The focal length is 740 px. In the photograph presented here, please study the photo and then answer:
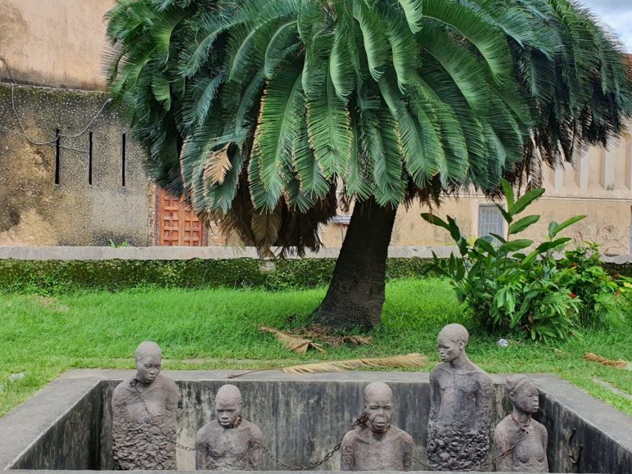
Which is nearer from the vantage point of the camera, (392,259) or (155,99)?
(155,99)

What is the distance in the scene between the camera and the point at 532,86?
6960 millimetres

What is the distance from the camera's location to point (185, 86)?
22.8 feet

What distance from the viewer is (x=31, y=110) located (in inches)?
496

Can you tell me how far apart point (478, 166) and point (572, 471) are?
2842 millimetres

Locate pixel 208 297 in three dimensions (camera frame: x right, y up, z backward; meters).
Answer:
(-1.51, -0.85, -10.40)

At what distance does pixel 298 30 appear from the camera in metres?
6.10

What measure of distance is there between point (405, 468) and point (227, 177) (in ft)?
10.1

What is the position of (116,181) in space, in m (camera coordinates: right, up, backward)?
(-3.61, 1.01, -13.42)

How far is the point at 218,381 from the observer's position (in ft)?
18.3

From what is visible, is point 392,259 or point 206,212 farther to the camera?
point 392,259

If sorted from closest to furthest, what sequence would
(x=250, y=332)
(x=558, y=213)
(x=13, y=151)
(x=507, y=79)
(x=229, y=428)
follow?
(x=229, y=428) → (x=507, y=79) → (x=250, y=332) → (x=13, y=151) → (x=558, y=213)

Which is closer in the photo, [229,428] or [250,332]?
[229,428]

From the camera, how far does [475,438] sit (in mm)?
4924

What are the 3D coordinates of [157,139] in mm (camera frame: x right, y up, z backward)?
(-1623, 1000, -7560)

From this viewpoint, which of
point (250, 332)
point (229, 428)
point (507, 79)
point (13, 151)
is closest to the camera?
point (229, 428)

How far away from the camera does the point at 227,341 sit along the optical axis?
304 inches

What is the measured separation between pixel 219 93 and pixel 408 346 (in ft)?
10.4

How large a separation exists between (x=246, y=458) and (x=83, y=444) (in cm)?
127

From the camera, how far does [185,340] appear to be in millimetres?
7839

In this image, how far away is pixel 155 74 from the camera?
274 inches

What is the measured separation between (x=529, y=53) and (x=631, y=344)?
329 centimetres

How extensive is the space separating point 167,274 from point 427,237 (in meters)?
7.58
